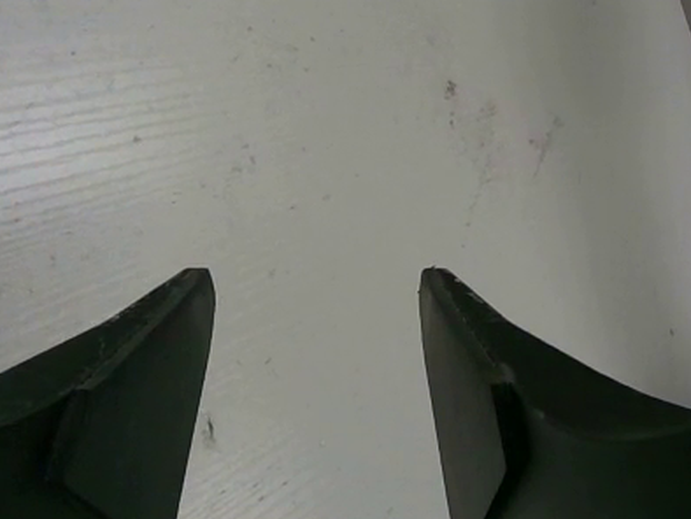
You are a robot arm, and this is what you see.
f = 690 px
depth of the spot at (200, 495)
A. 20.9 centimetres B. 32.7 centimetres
A. 20.9 centimetres
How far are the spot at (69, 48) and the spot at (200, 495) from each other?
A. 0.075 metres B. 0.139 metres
B. 0.139 metres
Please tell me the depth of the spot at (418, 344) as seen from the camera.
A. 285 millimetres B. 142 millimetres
A. 285 millimetres
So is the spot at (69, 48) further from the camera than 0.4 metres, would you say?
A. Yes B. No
B. No
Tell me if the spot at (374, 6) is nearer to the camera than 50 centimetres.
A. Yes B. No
A. Yes
